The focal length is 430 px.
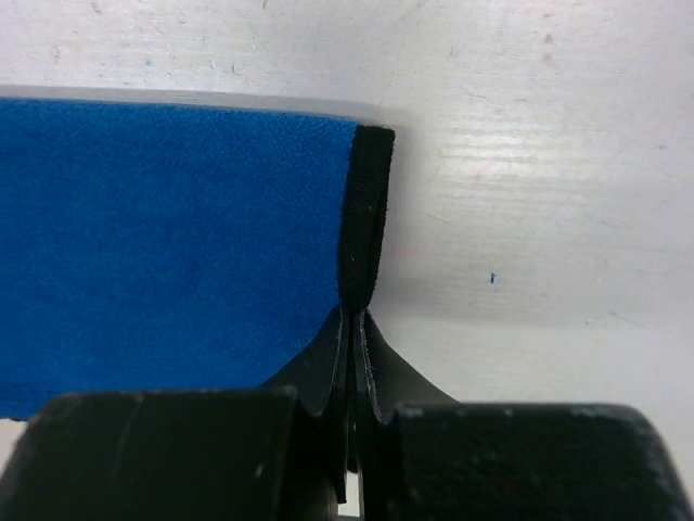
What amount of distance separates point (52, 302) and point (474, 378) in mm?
173

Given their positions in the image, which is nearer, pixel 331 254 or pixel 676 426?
pixel 331 254

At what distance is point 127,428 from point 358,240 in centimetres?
10.7

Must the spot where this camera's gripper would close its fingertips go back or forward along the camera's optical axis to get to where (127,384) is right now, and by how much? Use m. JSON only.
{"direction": "forward", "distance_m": 0.029}

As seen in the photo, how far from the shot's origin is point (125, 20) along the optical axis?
0.12 m

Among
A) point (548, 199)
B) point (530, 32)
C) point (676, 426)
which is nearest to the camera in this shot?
point (530, 32)

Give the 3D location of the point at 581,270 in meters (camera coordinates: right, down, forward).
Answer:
(0.080, 0.001, 0.150)

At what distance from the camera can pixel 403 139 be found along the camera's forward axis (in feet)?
0.43

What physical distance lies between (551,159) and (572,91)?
0.064 feet

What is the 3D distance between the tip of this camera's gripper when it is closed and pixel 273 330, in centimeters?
3.0

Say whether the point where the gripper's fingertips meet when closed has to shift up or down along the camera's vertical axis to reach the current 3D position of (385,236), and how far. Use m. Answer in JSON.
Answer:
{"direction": "up", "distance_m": 0.029}

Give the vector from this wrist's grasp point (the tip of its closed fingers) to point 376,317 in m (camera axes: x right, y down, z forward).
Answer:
(0.010, 0.002, 0.018)

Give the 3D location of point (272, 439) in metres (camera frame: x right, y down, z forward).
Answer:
(-0.007, 0.014, 0.034)

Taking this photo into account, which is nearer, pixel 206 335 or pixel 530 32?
pixel 530 32

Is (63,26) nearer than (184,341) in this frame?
Yes

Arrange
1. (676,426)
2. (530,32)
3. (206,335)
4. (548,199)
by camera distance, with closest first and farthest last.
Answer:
1. (530,32)
2. (548,199)
3. (206,335)
4. (676,426)

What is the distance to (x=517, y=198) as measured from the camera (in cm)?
13.8

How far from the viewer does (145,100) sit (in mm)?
132

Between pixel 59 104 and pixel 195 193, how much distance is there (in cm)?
5.0

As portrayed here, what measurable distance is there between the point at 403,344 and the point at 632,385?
97 mm

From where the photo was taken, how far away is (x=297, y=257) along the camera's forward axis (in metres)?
0.14

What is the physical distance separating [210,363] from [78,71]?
10.9 centimetres

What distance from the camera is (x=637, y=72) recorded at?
117 mm

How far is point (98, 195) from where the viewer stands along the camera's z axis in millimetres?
143

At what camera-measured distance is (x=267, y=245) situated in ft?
0.47

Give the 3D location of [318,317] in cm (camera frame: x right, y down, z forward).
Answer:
(-1.3, 1.8, 15.2)

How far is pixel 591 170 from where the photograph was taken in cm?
13.2
